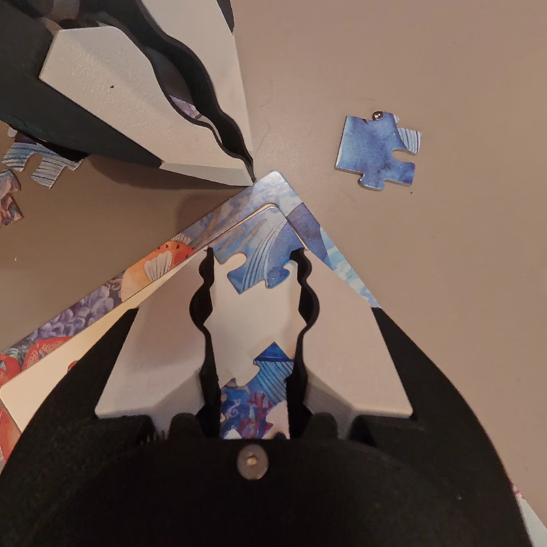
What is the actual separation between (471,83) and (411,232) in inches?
4.06

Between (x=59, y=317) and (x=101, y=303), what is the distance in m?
0.024

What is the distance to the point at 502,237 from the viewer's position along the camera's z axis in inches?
6.59

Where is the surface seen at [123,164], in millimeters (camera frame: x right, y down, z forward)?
(-90, -65, 155)

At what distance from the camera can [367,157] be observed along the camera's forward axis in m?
0.166

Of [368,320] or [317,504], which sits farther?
[368,320]

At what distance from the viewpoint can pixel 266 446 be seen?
5.1cm

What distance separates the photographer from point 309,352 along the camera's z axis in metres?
0.076

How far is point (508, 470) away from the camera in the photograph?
0.502 ft

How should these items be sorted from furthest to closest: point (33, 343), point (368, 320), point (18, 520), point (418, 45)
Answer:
1. point (418, 45)
2. point (33, 343)
3. point (368, 320)
4. point (18, 520)

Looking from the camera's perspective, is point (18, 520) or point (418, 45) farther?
point (418, 45)

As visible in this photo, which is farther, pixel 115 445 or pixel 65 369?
pixel 65 369

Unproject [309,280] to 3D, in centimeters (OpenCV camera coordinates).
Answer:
(1.4, 0.3, 10.7)

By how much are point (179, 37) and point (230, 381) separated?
0.152 meters

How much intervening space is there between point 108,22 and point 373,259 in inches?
5.92

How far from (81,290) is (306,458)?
153 millimetres

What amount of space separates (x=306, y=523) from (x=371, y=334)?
0.053 m

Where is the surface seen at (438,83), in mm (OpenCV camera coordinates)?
(101, -117, 175)

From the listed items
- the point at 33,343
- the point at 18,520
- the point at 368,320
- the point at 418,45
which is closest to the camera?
the point at 18,520

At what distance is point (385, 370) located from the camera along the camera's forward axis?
7.3cm

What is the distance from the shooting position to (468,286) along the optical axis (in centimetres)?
16.3

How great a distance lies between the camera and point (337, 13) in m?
0.175

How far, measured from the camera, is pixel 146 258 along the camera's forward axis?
0.494 feet
